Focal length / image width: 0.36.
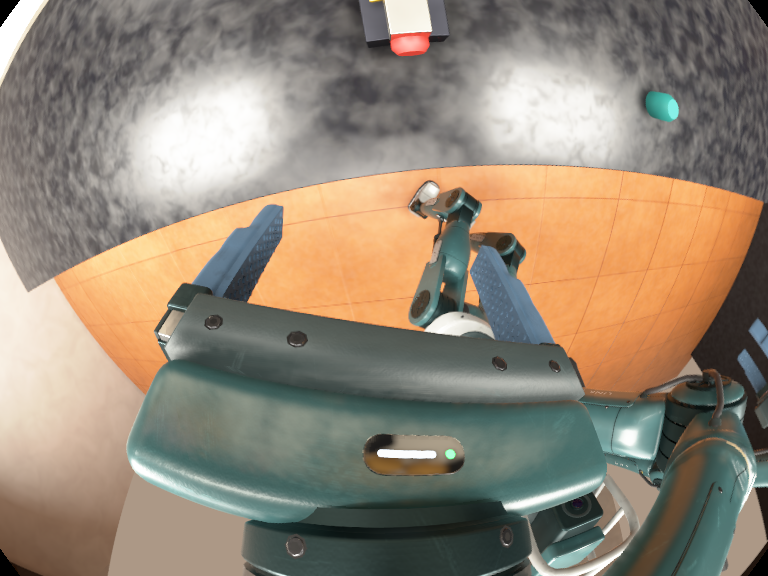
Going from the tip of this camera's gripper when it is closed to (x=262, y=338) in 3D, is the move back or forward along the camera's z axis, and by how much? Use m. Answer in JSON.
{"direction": "back", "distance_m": 0.094}

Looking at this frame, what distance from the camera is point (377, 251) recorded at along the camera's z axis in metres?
1.555

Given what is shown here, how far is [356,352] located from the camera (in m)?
0.060

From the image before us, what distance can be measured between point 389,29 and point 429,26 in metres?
0.042

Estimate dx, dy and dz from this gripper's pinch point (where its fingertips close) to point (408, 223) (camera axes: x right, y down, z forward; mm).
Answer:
(130, -314, 1298)

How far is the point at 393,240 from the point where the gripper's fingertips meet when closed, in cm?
138.2

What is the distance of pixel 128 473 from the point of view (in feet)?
7.148

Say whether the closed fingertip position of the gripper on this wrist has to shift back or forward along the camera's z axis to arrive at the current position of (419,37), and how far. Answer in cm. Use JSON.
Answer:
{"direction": "forward", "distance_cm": 6.5}

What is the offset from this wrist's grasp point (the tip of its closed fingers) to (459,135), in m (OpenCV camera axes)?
(0.106, -0.186, 0.190)

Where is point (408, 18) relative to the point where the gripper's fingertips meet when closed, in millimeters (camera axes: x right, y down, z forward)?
(26, -251, 42)

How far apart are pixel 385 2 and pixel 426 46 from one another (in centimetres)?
7.0

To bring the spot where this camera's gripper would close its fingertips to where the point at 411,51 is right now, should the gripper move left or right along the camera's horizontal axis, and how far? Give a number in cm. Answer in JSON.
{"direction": "right", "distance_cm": 3.1}

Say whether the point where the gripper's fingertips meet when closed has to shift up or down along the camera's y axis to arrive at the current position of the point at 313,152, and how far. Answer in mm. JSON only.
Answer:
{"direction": "up", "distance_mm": 166}

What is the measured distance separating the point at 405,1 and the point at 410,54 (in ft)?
0.235

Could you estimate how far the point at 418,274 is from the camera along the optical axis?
164.6cm

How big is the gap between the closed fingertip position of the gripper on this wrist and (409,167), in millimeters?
268

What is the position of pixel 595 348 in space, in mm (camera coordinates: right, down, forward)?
(2049, 586, 2127)

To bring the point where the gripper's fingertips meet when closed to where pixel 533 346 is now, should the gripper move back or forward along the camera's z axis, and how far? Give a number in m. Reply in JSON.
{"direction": "back", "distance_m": 0.076}

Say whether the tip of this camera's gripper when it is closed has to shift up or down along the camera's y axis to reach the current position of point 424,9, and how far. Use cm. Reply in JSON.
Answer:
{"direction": "up", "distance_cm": 26.1}

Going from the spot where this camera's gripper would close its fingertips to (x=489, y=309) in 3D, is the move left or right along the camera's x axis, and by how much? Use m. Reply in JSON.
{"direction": "right", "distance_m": 0.053}
